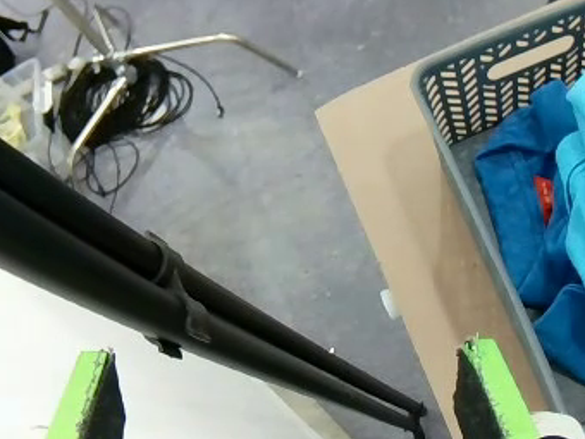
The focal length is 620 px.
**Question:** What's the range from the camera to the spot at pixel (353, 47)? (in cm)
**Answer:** 173.3cm

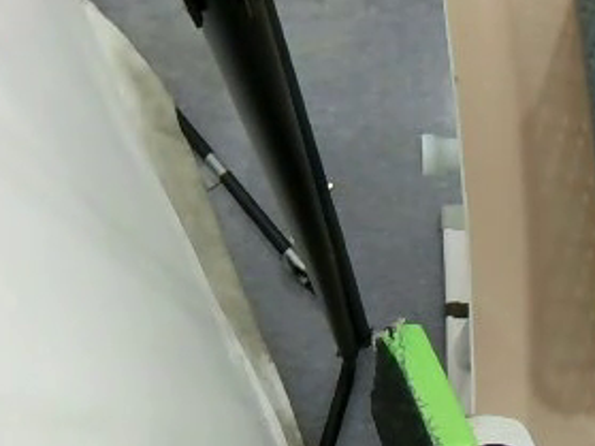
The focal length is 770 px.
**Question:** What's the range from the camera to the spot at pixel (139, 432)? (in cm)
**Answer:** 69.6cm

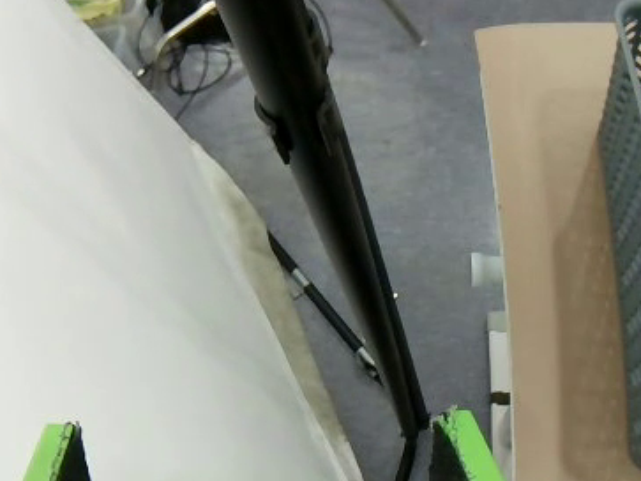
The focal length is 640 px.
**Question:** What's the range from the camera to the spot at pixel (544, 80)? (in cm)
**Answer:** 51.7cm

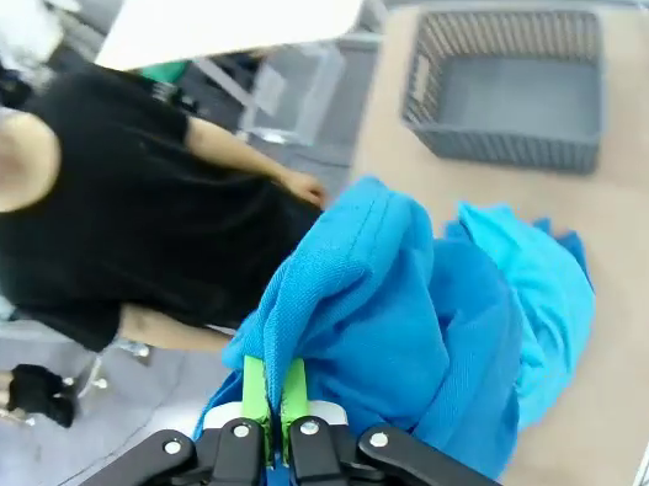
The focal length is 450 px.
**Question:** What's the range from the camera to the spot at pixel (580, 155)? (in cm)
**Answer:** 56.0cm

